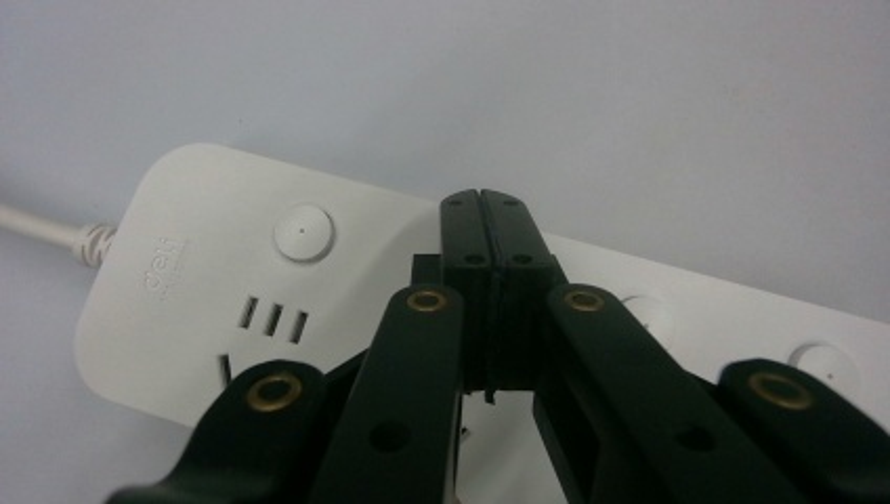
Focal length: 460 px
Operator: If the image is revealed gradually from the bottom up, which of the round button near (303,229) or the power strip appears last?
Robot: The round button
Operator: Which way should a virtual pan shift the view, left or right, so that the power strip drifts toward the edge?
Robot: Right
Operator: To reach the round button near (303,229) from the image centre, should the gripper move towards or away from the image's left edge?
Robot: Towards
